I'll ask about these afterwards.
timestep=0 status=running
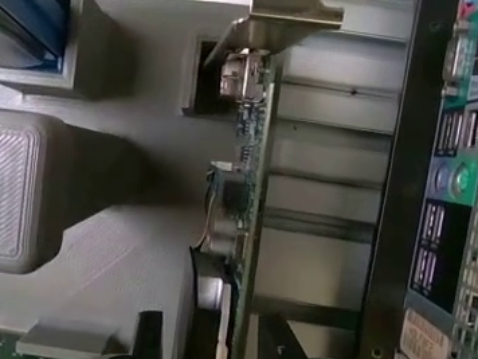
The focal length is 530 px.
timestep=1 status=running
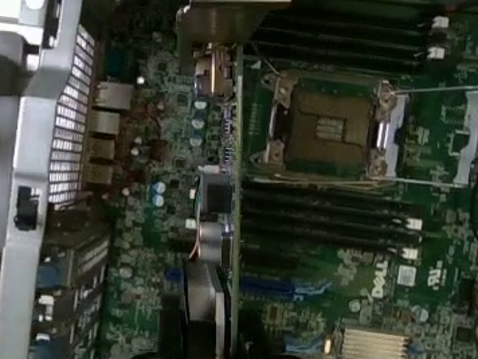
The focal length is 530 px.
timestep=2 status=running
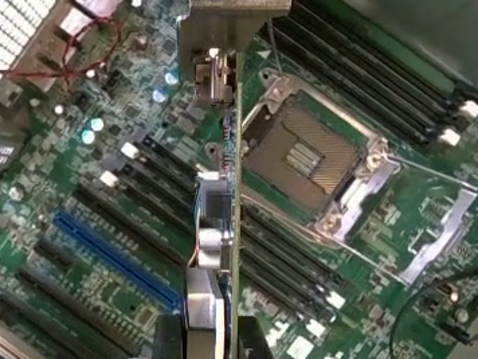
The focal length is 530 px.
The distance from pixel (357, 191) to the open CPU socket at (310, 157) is 0.034 m.
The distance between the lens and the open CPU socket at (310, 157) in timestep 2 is 0.327 m.
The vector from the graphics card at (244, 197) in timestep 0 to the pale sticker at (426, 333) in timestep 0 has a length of 0.093 m.
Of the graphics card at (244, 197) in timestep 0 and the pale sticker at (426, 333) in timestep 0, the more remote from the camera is the pale sticker.
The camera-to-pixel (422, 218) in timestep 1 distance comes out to 0.385 m.
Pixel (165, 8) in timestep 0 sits 0.227 m from the camera.
